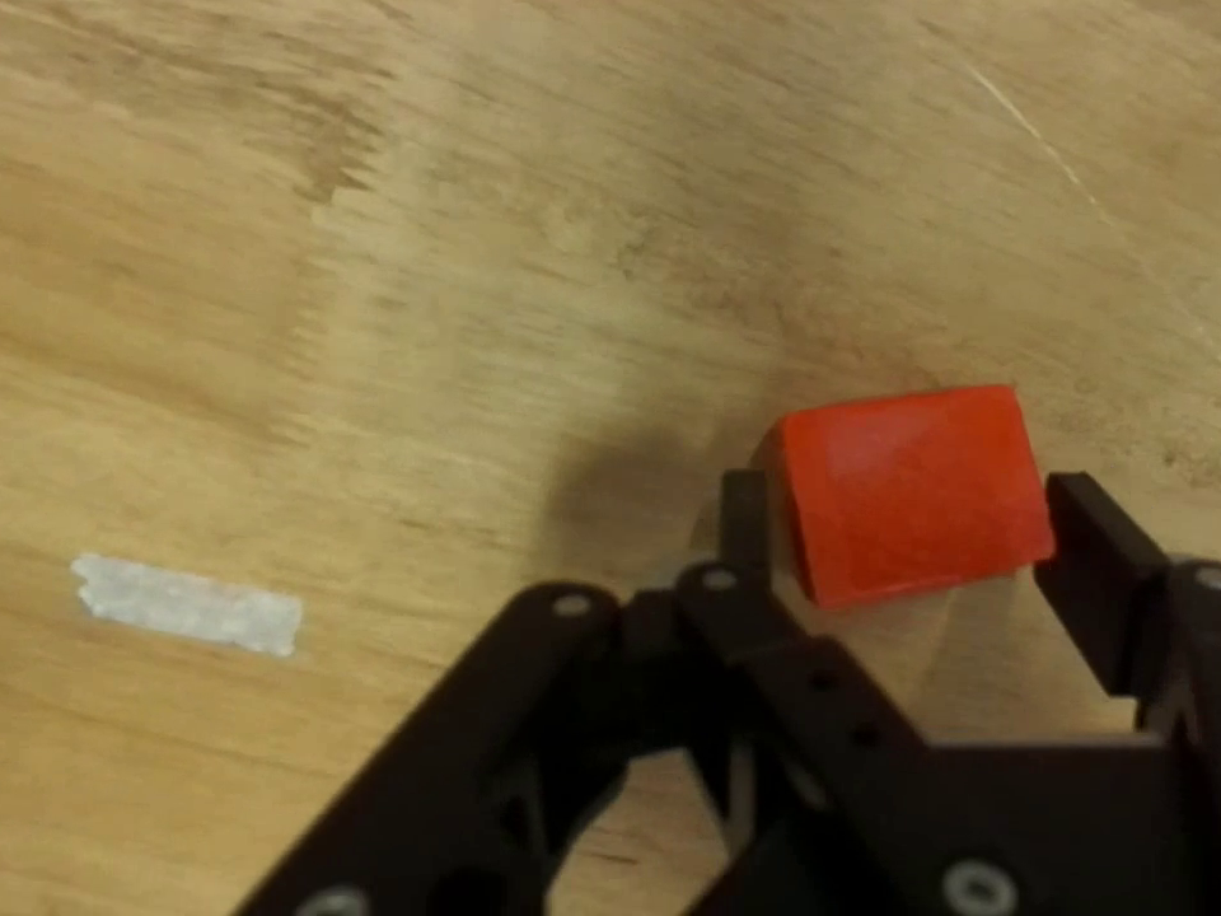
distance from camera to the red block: 6.0 in
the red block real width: 1.7 in
